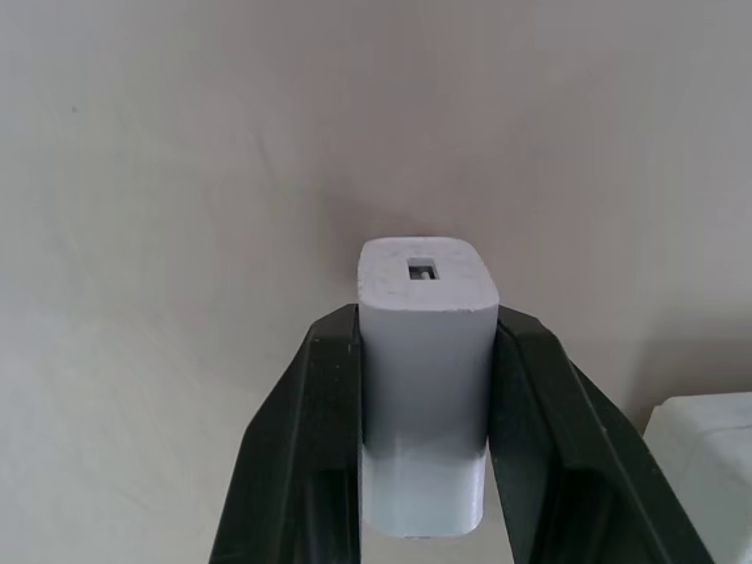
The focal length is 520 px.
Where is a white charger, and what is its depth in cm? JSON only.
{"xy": [425, 362], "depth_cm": 8.0}
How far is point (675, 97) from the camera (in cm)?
9.7
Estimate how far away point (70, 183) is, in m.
0.101
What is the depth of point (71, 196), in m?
0.101
